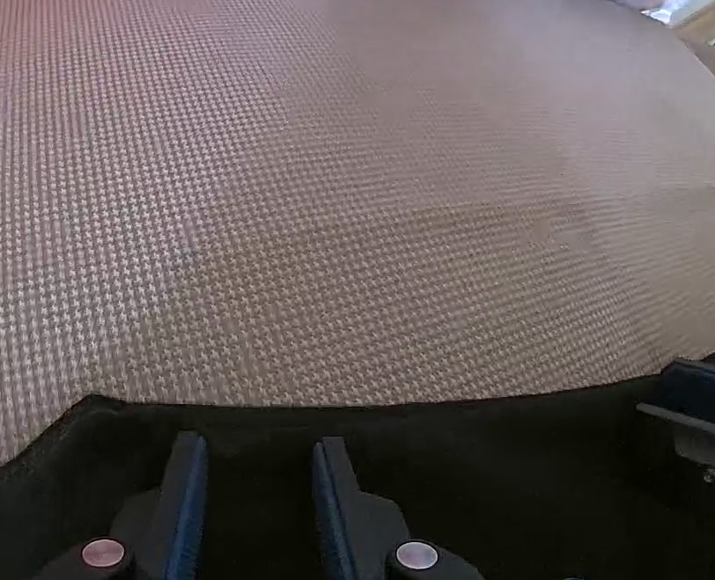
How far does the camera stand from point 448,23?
0.979 feet

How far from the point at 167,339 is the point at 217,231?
0.132ft

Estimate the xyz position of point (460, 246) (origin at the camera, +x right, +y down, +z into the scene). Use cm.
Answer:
(3.8, -1.6, 19.4)

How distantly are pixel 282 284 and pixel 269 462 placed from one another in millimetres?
58

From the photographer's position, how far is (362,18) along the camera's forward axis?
268 mm

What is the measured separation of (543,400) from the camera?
0.16 metres

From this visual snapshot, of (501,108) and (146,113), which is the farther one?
(501,108)

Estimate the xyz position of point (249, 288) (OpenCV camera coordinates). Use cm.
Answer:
(-3.1, -0.1, 15.7)

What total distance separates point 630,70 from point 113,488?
17.52 inches

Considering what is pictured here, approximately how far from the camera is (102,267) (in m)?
0.14

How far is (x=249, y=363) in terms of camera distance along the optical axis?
14.4 centimetres

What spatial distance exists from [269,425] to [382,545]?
0.05 meters

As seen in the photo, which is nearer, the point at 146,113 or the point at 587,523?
the point at 587,523

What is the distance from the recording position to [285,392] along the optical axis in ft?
0.47

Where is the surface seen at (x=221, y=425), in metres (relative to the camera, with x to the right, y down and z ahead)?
(-0.032, 0.032, 0.123)

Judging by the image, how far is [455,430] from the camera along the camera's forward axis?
143 millimetres

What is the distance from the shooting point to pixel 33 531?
9.0 centimetres

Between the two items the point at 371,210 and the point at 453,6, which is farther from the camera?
the point at 453,6

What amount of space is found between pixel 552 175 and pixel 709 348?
0.11m

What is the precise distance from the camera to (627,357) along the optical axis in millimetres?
195

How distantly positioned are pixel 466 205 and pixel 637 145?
0.567ft

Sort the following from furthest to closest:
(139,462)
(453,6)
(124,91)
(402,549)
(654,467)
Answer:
(453,6), (124,91), (654,467), (139,462), (402,549)

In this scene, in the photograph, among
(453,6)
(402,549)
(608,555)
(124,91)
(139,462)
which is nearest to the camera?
(402,549)
